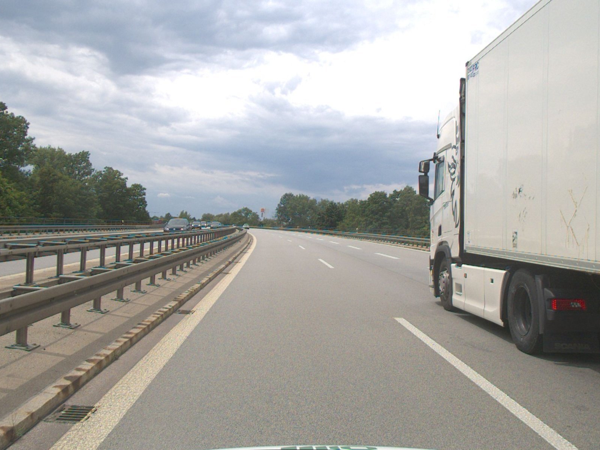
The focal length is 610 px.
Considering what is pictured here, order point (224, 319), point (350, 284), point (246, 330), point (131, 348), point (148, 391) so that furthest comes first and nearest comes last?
1. point (350, 284)
2. point (224, 319)
3. point (246, 330)
4. point (131, 348)
5. point (148, 391)

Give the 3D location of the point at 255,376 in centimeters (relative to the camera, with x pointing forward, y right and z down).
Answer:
(615, -45, 146)

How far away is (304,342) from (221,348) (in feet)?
3.63

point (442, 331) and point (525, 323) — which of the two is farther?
point (442, 331)

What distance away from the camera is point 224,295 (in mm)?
13220

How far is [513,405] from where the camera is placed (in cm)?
531

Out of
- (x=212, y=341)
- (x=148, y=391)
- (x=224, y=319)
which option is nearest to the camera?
(x=148, y=391)

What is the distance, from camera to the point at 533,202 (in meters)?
7.27

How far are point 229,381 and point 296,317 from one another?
4.16m

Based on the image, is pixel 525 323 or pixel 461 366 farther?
pixel 525 323

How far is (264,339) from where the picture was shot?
823 centimetres

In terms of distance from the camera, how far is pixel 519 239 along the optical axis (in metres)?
7.67

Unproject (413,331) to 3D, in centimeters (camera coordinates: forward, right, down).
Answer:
(881, 164, 147)

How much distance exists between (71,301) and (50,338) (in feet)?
2.27

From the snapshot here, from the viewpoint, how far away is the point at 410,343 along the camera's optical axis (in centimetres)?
785

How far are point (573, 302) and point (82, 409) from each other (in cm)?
489

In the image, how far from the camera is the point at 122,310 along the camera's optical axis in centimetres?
939

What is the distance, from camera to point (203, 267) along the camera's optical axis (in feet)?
63.4

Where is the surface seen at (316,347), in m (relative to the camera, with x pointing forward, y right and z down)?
(7.64, 0.21, 1.47)

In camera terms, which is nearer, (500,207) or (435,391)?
(435,391)

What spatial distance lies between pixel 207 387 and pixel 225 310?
513 centimetres

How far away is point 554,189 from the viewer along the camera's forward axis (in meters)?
6.71

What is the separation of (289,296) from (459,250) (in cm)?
399
